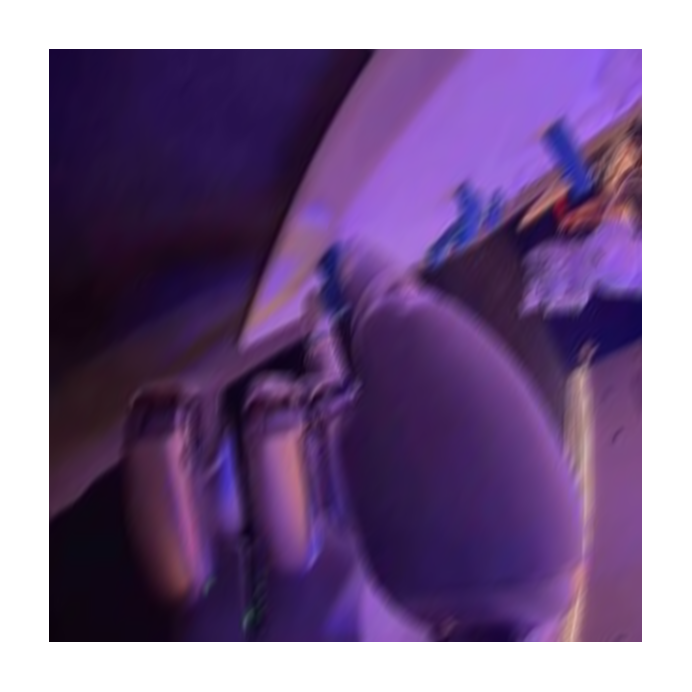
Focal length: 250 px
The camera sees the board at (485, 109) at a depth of 2.3 inches.
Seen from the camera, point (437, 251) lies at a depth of 10.6 inches.
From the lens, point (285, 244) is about 3.6 inches away.
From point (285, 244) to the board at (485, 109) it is 3.1 inches.
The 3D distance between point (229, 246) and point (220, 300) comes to 1.3 inches.
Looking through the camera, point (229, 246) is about 3.3 inches away.
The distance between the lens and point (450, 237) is 9.5 inches.
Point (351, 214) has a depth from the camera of 3.3 inches.
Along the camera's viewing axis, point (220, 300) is 4.2 inches out.
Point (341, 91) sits 2.1 inches from the camera.
